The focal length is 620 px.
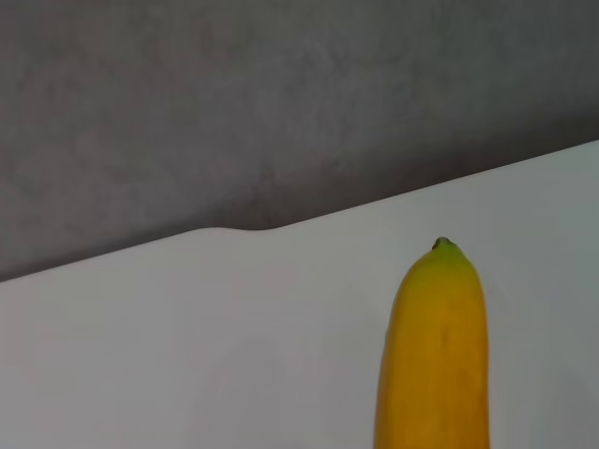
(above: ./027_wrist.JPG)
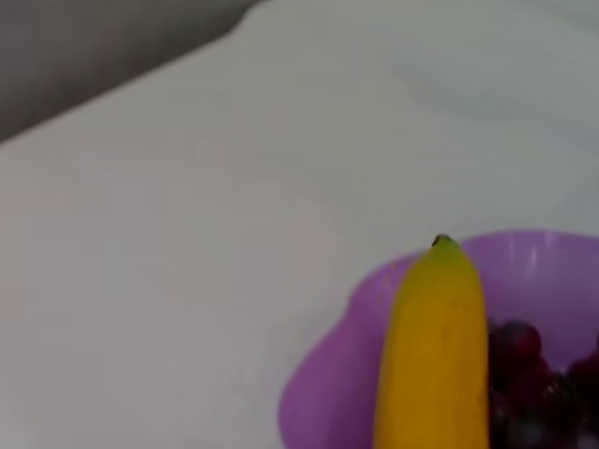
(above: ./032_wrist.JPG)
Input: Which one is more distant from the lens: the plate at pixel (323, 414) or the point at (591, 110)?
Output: the point at (591, 110)
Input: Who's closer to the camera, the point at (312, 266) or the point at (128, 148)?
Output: the point at (312, 266)
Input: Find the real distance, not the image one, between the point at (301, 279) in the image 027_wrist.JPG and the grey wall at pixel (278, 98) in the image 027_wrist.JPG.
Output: approx. 127 millimetres
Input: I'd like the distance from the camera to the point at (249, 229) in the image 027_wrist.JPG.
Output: approx. 491 millimetres
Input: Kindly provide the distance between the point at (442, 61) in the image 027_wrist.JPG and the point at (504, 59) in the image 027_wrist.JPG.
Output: approx. 50 millimetres
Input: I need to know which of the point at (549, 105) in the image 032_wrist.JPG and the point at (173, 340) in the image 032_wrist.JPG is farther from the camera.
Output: the point at (549, 105) in the image 032_wrist.JPG
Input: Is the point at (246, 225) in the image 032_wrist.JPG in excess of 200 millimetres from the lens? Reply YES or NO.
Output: YES
